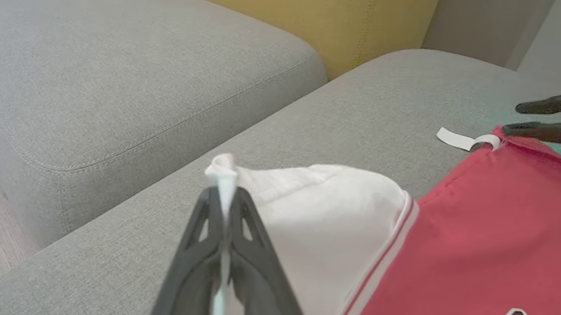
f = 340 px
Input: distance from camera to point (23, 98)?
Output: 16.9 inches
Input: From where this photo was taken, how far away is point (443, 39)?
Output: 34.1 inches
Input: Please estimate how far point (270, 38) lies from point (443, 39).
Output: 18.2 inches
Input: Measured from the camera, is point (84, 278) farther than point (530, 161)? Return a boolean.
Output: false
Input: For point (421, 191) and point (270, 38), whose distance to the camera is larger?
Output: point (270, 38)
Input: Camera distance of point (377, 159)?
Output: 13.5 inches
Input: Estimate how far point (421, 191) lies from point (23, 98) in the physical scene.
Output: 20.2 inches
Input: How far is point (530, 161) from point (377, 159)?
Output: 5.5 inches
